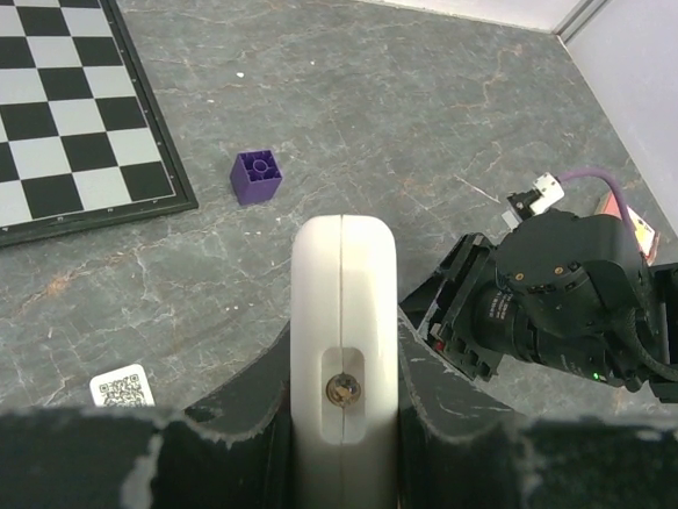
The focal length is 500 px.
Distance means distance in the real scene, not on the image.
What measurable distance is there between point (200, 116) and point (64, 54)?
124 mm

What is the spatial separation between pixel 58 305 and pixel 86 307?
0.019 meters

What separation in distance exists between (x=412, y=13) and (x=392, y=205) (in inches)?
13.97

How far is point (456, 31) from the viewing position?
75.9 cm

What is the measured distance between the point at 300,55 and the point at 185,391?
405 millimetres

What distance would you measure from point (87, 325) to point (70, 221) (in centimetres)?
8.0

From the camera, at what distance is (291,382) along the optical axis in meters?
0.084

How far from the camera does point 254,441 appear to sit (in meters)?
0.062

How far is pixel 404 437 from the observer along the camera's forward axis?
0.277 feet

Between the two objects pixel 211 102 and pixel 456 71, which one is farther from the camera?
pixel 456 71

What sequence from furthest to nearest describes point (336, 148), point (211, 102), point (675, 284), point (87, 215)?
point (336, 148) → point (211, 102) → point (87, 215) → point (675, 284)

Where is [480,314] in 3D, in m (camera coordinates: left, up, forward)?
(-0.106, -0.045, 0.372)

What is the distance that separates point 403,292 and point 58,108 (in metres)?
0.347

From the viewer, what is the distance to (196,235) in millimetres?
442

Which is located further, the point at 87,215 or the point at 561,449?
the point at 87,215

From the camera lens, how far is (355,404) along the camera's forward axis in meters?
0.082

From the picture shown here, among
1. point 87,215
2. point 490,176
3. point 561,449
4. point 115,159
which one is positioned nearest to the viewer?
point 561,449

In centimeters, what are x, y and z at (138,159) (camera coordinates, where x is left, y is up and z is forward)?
(16.9, 8.0, 42.9)

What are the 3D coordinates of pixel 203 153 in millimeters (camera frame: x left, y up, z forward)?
(129, 96, 481)

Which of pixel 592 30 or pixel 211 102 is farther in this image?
pixel 592 30

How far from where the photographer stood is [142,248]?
0.418m

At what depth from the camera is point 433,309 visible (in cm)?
39.3

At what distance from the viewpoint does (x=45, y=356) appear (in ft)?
1.171
